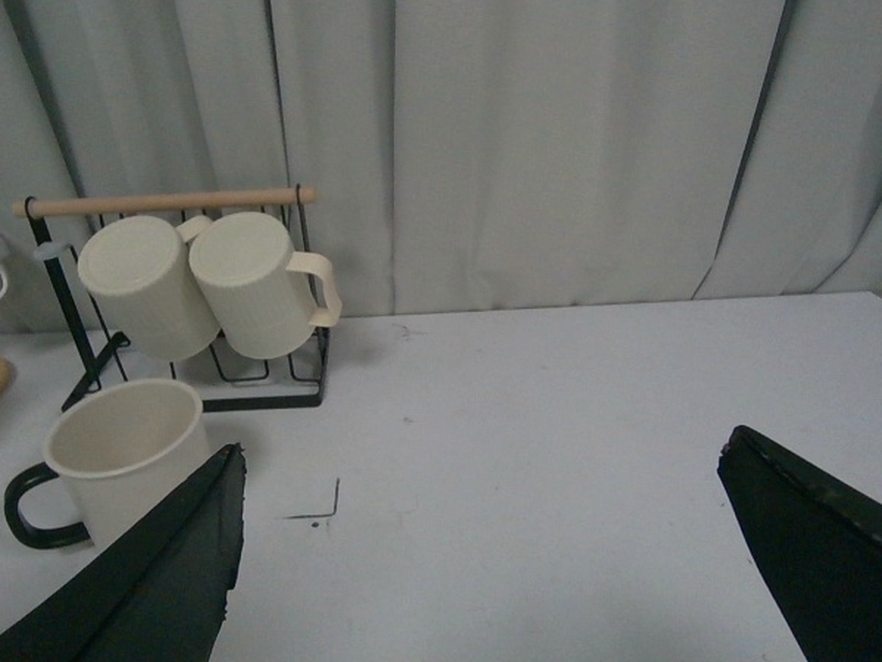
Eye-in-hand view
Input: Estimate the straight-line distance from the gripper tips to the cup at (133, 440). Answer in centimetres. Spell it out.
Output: Forty centimetres.
